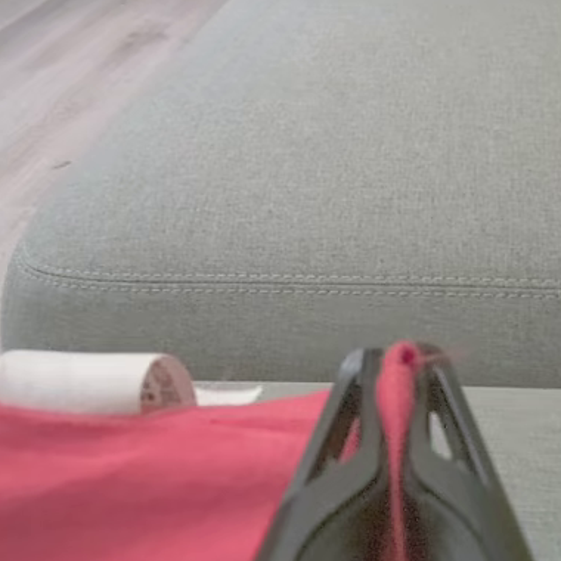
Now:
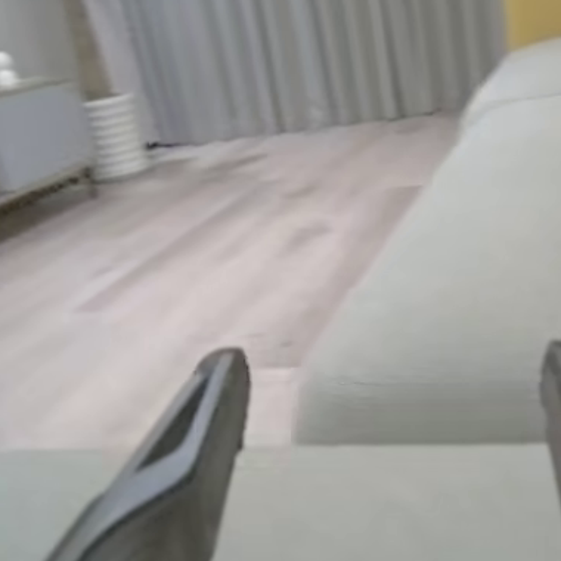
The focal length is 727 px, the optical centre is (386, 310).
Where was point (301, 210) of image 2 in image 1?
[137, 10]
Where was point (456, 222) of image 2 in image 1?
[238, 50]
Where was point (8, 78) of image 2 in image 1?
out of view
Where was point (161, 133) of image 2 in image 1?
out of view
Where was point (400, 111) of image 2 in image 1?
out of view
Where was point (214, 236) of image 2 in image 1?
[30, 39]
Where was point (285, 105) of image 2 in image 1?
out of view
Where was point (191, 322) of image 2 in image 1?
out of view
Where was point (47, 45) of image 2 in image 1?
out of view
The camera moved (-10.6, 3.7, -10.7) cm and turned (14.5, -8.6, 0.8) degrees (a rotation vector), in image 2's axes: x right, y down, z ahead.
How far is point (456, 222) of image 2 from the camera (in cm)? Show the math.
Same point in image 1: (238, 50)
Lens distortion: small
Without the rotation = (238, 50) rotated by (-14.5, 8.6, -0.8) degrees = (352, 248)
Shift in x = 352 - 456 = -104 px
Pixels from centre = 352 - 386 = -34 px
Depth = (focal length × move right - pixels from centre × move ahead) / shift = (727 × (-10.6) - (-34) × (-10.7)) / (-104) = (-7706.2 - 363.8) / (-104) = -8070 / (-104) = 77.6 cm
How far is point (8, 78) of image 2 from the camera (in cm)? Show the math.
Same point in image 1: out of view, so can't triangulate
Depth by eye ≈ 279.7 cm
